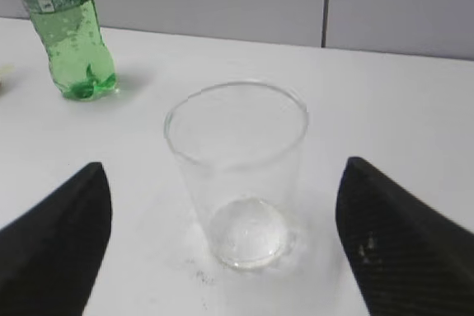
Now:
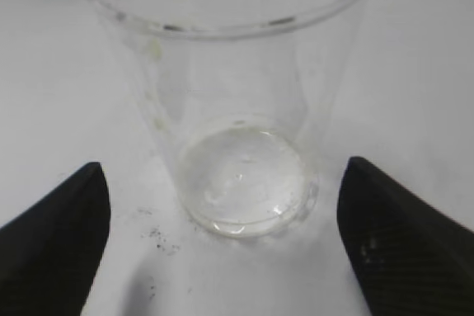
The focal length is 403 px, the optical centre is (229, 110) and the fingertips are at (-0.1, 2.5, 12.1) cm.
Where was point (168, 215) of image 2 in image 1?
[206, 261]
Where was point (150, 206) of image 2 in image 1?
[193, 257]
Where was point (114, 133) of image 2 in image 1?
[162, 210]
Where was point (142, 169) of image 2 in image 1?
[184, 234]
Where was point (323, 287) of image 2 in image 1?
[306, 294]
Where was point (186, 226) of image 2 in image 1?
[218, 266]
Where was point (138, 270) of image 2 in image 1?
[193, 297]
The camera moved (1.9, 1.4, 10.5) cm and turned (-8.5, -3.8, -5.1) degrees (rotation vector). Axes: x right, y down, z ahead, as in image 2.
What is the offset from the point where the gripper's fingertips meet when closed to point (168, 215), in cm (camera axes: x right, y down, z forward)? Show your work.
In image 1: (206, 261)
Lens distortion: small
With the camera's turn undone = (206, 261) rotated by (8.5, 3.8, 5.1) degrees = (223, 194)
Parallax in x = 223 − 168 = 55 px
Pixels from centre = 223 − 229 = -6 px
Depth = (focal length × move right − pixels from centre × move ahead) / parallax = (403 × 1.9 − (-6) × 10.5) / 55 = (765.7 − (-63)) / 55 = 828.7 / 55 = 15.1 cm
Right of the camera = (x − centre x) × depth / focal length = (168 − 229) × 15.1 / 403 = -2.3 cm
Down from the camera = (y − centre y) × depth / focal length = (215 − 110) × 15.1 / 403 = 3.9 cm
From the fingertips = (right, down, depth) − fingertips = (-2.3, 3.9, 15.1) − (-0.1, 2.5, 12.1) = (-2.2, 1.4, 3.0) cm
Between the fingers? no
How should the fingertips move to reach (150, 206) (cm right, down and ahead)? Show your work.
In image 1: (193, 257)
Lens distortion: small
With the camera's turn undone = (193, 257) rotated by (8.5, 3.8, 5.1) degrees = (211, 189)
Parallax in x = 211 − 150 = 61 px
Pixels from centre = 211 − 229 = -18 px
Depth = (focal length × move right − pixels from centre × move ahead) / parallax = (403 × 1.9 − (-18) × 10.5) / 61 = (765.7 − (-189)) / 61 = 954.7 / 61 = 15.7 cm
Right of the camera = (x − centre x) × depth / focal length = (150 − 229) × 15.7 / 403 = -3.1 cm
Down from the camera = (y − centre y) × depth / focal length = (206 − 110) × 15.7 / 403 = 3.7 cm
From the fingertips = (right, down, depth) − fingertips = (-3.1, 3.7, 15.7) − (-0.1, 2.5, 12.1) = (-3.0, 1.2, 3.6) cm
Between the fingers? no
